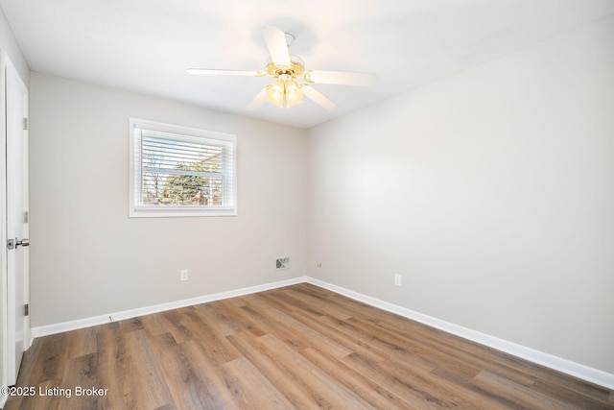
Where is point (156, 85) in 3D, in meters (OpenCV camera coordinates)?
(-1.48, -1.17, 2.81)

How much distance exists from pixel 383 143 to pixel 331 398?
2500 millimetres

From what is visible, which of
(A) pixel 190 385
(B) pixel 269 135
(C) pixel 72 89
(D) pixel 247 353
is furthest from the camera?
(B) pixel 269 135

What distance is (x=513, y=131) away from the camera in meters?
2.22

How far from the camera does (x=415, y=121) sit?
2896 mm

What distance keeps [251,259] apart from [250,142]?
157 centimetres

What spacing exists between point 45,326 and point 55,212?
3.31 ft

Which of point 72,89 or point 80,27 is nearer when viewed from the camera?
point 80,27

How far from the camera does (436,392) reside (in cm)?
178

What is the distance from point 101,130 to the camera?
9.20 ft

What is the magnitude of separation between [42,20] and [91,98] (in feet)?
3.23

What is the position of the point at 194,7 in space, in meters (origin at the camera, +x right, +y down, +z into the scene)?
(-0.69, -1.20, 1.74)

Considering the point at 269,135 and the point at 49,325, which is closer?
the point at 49,325

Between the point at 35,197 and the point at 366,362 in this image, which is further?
the point at 35,197

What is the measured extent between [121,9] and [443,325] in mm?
3461

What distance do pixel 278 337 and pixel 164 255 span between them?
159 centimetres

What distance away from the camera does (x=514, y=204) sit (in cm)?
221

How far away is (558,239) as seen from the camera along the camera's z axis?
6.57ft

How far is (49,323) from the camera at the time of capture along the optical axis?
8.34 feet

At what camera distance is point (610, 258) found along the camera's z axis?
5.93 ft

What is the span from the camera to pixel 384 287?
3.21 m

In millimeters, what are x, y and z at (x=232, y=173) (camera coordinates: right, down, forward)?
(-956, -407, 3672)

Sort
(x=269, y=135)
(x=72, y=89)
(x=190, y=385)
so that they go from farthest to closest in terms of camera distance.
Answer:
(x=269, y=135)
(x=72, y=89)
(x=190, y=385)
